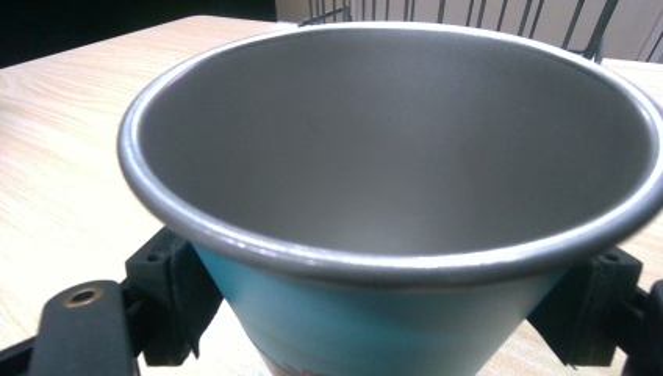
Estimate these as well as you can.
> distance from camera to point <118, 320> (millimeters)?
Approximately 56 mm.
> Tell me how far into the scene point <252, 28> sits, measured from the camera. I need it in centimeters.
Approximately 54.1 cm.
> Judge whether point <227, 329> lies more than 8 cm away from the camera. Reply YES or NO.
YES.
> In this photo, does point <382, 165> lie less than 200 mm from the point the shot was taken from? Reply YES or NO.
YES.
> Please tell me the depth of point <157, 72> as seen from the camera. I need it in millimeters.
Approximately 399 mm.
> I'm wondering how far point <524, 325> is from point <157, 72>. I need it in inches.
Approximately 17.0 in.
